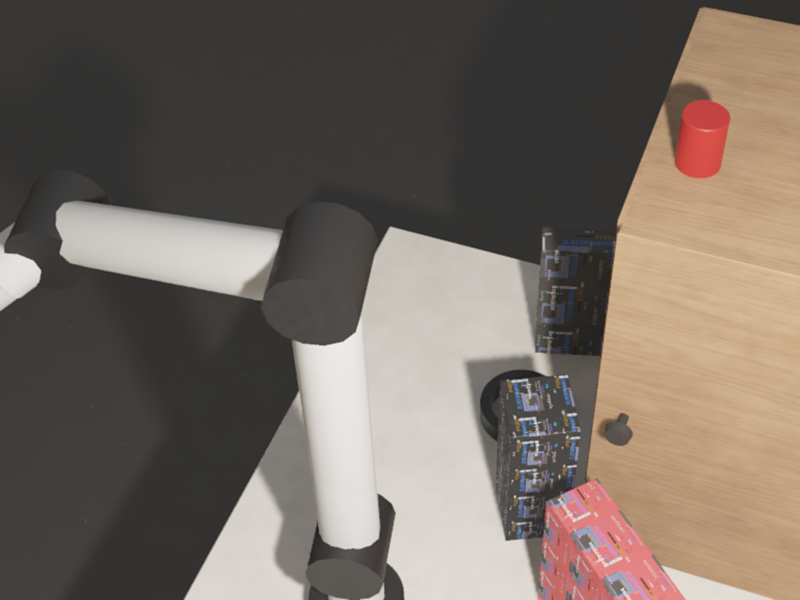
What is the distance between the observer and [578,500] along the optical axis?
4.404 ft

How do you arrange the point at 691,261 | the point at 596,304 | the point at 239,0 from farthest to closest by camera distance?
the point at 239,0
the point at 596,304
the point at 691,261

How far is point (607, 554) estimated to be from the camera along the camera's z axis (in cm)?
130.1

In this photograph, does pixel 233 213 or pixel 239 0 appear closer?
pixel 233 213

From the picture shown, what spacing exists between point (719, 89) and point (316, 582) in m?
0.62

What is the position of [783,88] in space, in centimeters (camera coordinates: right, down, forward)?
(36.1, -19.9, 129.2)

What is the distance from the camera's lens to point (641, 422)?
4.402 feet

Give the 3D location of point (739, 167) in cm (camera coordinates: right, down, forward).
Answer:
(30.2, -11.8, 122.1)

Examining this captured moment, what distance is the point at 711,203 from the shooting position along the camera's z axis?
119.1cm

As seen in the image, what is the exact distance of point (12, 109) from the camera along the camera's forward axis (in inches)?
126.86

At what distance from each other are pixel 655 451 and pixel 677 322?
195 mm

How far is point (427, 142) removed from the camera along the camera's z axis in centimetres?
310.5

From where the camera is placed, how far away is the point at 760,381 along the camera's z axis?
1238mm

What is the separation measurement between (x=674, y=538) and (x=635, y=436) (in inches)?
6.55

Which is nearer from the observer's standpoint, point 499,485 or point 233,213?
point 499,485

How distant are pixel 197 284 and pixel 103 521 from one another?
139.8 cm

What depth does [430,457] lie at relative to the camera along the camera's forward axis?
1.62 metres
